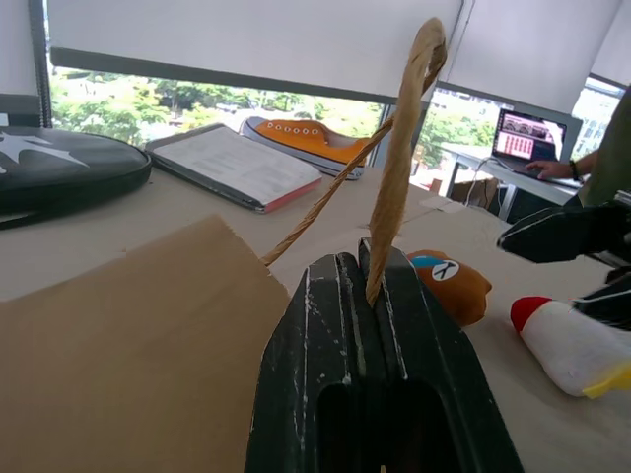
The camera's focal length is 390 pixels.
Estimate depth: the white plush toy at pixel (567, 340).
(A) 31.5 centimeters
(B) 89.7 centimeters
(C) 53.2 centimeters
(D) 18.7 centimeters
(A) 31.5 centimeters

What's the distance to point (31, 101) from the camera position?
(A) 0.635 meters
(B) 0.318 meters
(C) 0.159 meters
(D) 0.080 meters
(A) 0.635 meters

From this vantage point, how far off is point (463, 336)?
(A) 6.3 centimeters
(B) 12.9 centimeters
(A) 6.3 centimeters

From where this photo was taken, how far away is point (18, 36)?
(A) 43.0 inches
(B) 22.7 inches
(B) 22.7 inches

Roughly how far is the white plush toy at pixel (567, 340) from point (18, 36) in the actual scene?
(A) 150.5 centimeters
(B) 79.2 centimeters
(B) 79.2 centimeters

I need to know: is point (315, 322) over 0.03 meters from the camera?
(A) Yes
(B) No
(A) Yes

